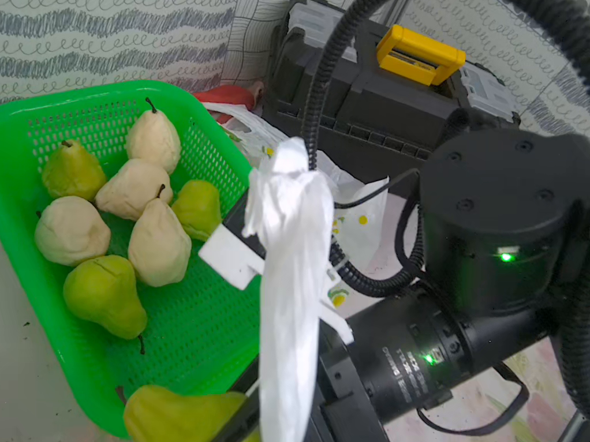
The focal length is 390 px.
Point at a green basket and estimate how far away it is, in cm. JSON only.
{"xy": [200, 336], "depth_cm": 44.9}
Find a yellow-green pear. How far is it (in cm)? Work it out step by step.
Position in the image: (100, 285)
Edges: (91, 259), (114, 335)
Apparent size = sqrt((114 - 91)**2 + (335 - 259)**2) = 79 px
True size ~ 7.5 cm
Depth = focal length * true size / apparent size = 390 * 7.5 / 79 = 37.0 cm
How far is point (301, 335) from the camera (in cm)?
8.4
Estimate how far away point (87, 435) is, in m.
0.367
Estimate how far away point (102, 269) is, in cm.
38.5
